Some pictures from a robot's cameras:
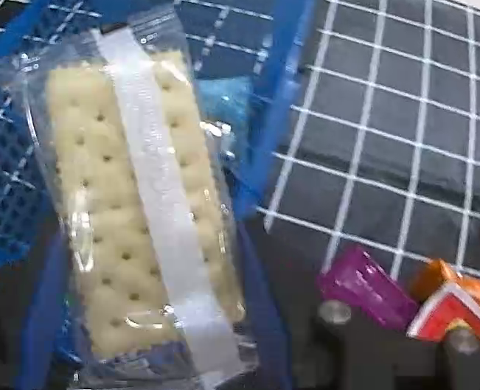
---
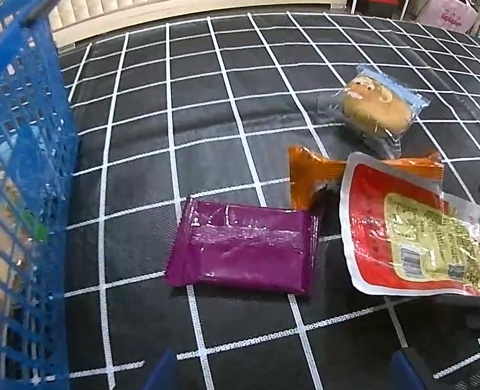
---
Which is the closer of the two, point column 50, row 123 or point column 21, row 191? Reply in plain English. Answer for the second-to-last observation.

Closer: point column 50, row 123

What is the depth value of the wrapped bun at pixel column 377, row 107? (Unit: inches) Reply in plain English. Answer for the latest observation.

That's 8.8 inches.

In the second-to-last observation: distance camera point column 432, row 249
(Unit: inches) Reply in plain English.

The depth is 12.7 inches.

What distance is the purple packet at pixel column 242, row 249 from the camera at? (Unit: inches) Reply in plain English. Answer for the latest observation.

Maybe 6.7 inches.

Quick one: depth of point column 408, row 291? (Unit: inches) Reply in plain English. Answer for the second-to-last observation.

It's roughly 12.2 inches from the lens.

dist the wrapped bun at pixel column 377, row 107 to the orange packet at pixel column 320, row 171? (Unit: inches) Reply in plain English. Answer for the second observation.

About 3.6 inches apart.

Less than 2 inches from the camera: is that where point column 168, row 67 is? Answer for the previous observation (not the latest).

Nope

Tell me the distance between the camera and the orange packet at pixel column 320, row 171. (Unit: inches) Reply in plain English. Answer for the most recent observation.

Around 7.0 inches.

